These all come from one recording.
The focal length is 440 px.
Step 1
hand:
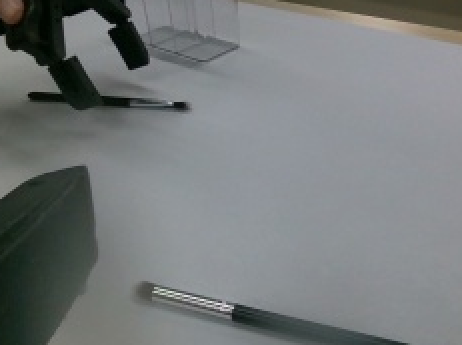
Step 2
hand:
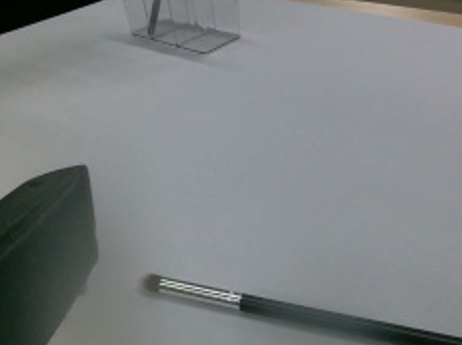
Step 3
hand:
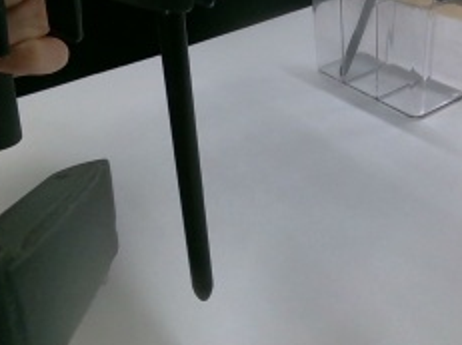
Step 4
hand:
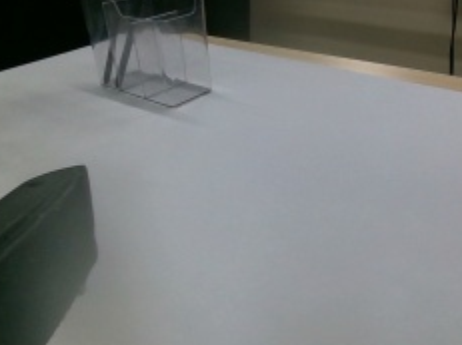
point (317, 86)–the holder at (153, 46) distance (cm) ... 17.3
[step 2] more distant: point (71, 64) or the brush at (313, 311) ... point (71, 64)
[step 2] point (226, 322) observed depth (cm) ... 19.6
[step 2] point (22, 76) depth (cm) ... 44.8
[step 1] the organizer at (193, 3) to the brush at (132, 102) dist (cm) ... 11.6
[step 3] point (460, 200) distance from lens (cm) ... 24.0
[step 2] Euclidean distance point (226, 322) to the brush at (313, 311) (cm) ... 3.8
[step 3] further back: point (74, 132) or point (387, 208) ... point (74, 132)
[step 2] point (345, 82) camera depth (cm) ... 35.9
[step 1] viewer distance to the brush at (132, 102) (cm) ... 37.7
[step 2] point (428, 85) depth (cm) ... 34.0
